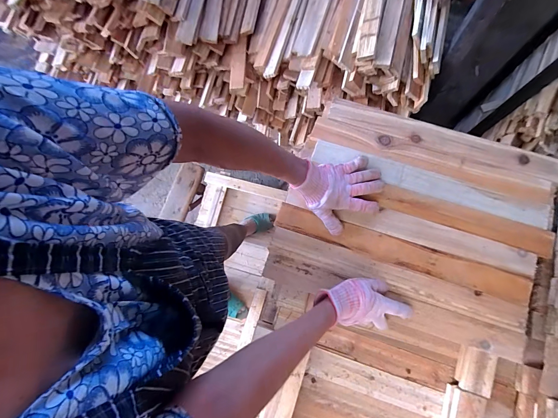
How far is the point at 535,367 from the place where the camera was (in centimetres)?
49.9

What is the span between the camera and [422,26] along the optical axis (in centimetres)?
83.0

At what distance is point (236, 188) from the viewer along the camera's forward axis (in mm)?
1379

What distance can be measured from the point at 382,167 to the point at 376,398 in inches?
18.24

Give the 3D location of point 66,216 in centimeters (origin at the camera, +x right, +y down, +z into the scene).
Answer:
(-17.0, 0.6, 23.2)

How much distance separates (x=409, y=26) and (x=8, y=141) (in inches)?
40.05

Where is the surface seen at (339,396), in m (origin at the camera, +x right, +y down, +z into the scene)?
(0.122, 0.374, 0.529)

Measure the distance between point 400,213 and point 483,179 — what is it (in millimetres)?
185

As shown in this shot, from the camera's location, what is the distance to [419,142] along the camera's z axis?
0.577m

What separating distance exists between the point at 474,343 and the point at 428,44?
795 millimetres

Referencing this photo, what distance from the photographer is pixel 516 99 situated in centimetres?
114.5

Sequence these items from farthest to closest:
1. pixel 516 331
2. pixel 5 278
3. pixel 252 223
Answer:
1. pixel 252 223
2. pixel 516 331
3. pixel 5 278

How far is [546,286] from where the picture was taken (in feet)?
1.693

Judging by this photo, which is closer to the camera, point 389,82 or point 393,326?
point 393,326

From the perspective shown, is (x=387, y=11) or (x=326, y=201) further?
(x=387, y=11)

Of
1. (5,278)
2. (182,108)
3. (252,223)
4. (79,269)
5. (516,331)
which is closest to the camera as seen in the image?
(5,278)

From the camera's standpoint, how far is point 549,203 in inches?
20.40

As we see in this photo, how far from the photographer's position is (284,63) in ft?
3.361

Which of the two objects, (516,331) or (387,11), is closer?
(516,331)

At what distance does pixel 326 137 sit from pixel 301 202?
0.506ft

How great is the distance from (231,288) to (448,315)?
3.274ft

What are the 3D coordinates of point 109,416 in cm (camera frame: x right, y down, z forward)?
(-12.9, 15.9, 21.3)

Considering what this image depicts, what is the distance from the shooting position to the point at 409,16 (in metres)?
0.859
